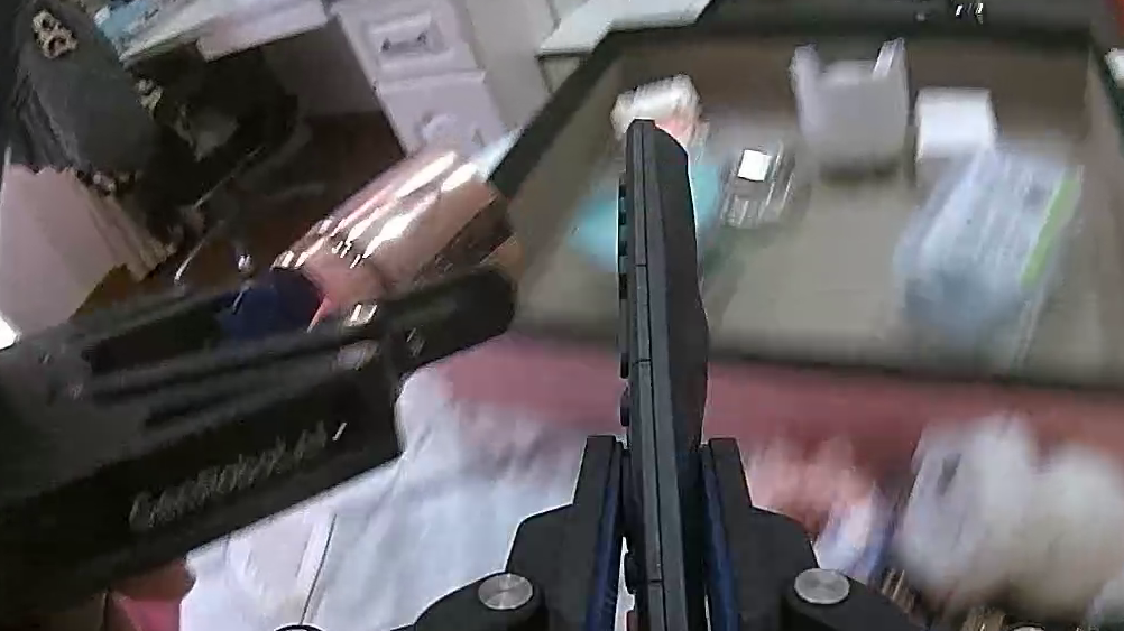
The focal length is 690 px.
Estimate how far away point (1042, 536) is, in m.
0.150
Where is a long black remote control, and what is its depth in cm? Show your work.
Pixel: (664, 327)
Edge pixels: (627, 476), (699, 475)
Size in pixels = √((699 − 627)² + (476 − 475)²) = 72 px
True size ≈ 1.1 cm
Depth = focal length × true size / size in pixels = 690 × 1.1 / 72 = 10.5 cm
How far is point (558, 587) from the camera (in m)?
0.083
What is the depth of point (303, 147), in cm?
222.0
